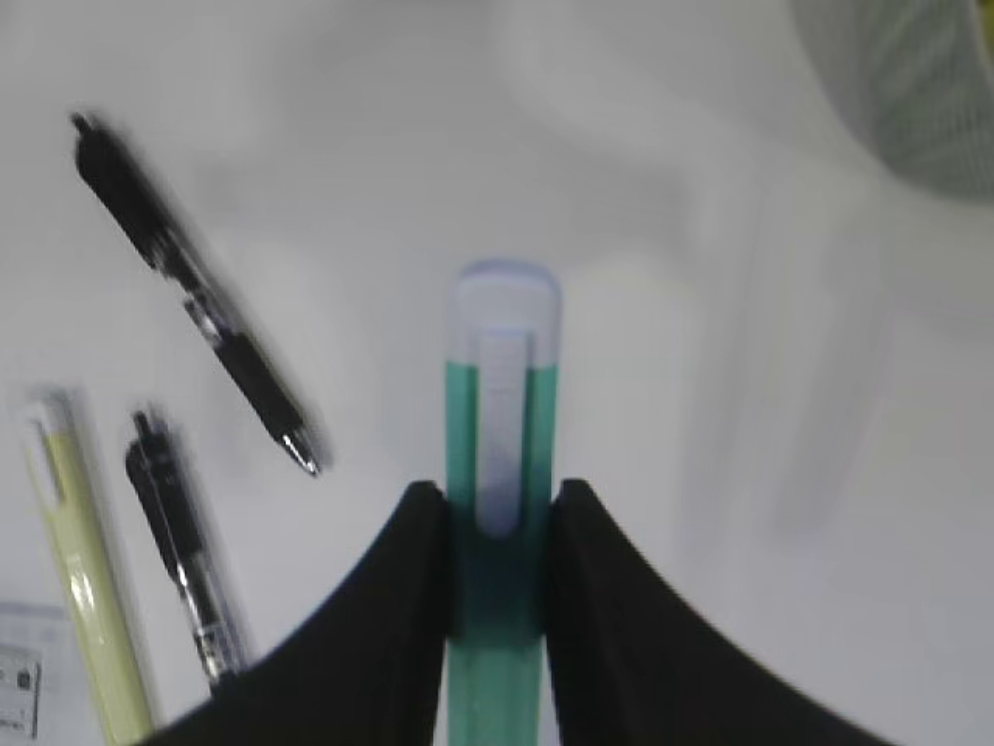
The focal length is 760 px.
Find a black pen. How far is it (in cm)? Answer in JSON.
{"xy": [109, 170], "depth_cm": 26.5}
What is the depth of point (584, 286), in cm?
25.6
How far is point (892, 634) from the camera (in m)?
0.246
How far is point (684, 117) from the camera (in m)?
0.251
